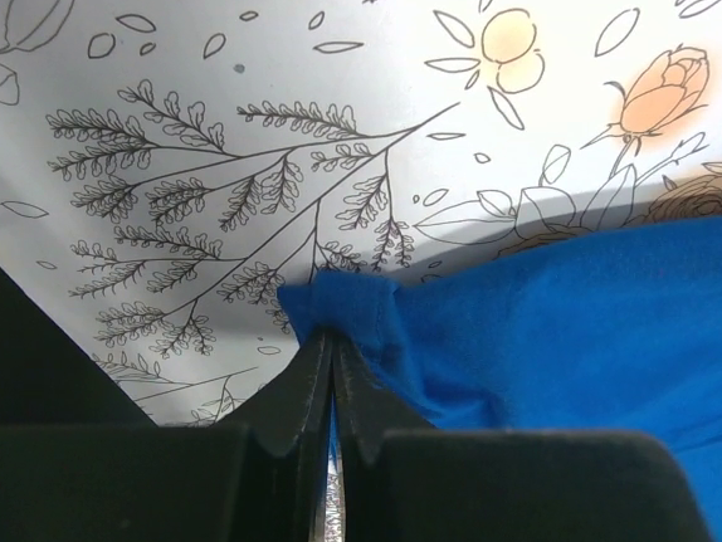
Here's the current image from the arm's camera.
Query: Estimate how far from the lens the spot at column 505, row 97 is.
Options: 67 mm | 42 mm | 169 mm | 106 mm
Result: 106 mm
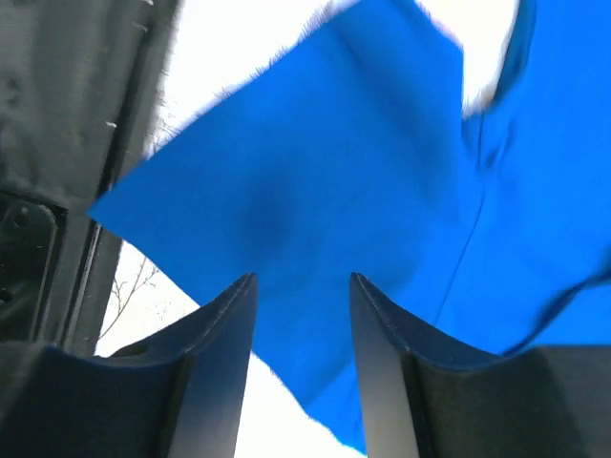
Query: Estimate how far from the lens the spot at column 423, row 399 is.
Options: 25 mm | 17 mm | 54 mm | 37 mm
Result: 54 mm
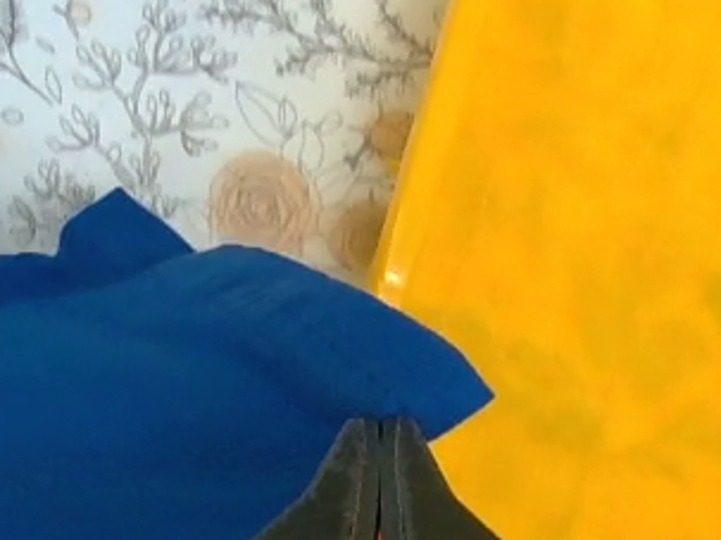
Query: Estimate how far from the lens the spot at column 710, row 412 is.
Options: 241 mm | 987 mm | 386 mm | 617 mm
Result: 386 mm
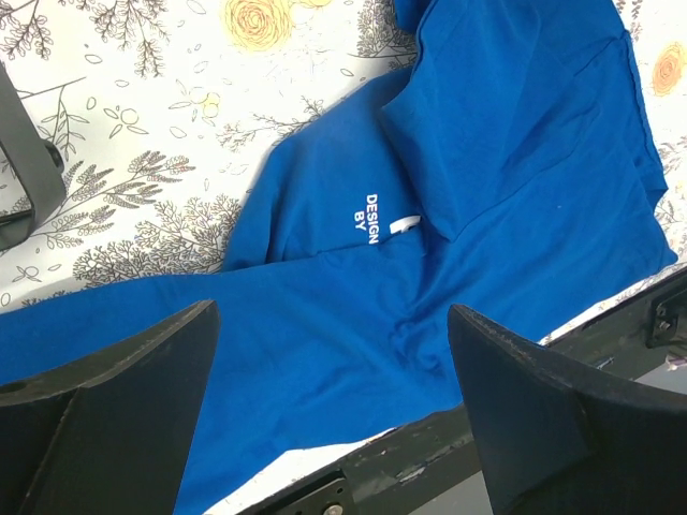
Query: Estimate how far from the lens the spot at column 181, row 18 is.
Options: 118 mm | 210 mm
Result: 210 mm
